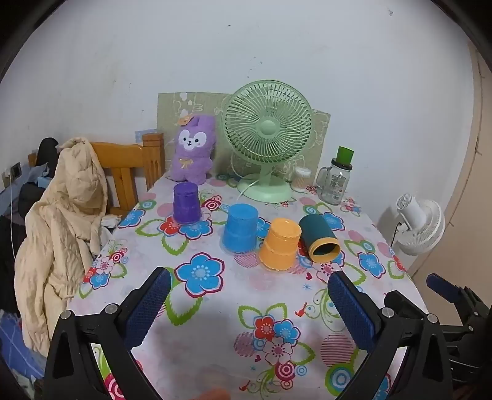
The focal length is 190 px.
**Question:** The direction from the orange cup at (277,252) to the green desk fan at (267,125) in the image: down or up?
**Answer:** Up

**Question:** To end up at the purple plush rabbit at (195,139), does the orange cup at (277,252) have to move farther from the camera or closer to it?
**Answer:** Farther

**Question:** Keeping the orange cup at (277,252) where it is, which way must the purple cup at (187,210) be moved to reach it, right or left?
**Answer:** Right

